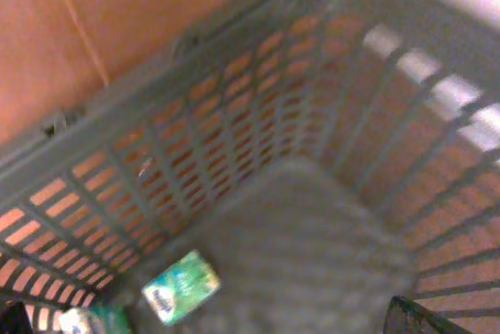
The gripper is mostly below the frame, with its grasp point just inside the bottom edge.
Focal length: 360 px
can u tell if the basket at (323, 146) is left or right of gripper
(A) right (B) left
(A) right
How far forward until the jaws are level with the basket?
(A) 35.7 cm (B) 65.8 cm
(A) 35.7 cm
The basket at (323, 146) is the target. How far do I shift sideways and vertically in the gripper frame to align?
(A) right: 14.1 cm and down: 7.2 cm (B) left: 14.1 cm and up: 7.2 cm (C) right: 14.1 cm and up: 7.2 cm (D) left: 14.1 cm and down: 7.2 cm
(A) right: 14.1 cm and down: 7.2 cm
